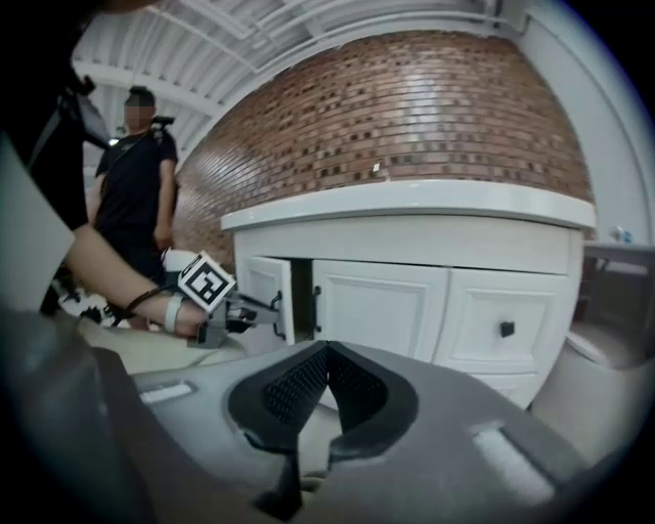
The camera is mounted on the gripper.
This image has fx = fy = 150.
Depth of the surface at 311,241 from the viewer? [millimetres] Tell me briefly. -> The z-distance from the camera to the surface at 311,241 is 358 millimetres.
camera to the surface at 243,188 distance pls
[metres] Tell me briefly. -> The distance between the lens and the surface at 243,188 is 1.155 metres.
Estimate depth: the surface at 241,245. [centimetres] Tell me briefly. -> From the lens, the surface at 241,245 is about 49.4 centimetres away.
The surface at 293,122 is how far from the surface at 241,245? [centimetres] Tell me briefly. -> The straight-line distance between the surface at 241,245 and the surface at 293,122 is 103.4 centimetres.
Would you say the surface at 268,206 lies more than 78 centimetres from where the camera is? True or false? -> false
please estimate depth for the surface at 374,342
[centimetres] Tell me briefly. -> Seen from the camera, the surface at 374,342 lies at a depth of 31.9 centimetres.
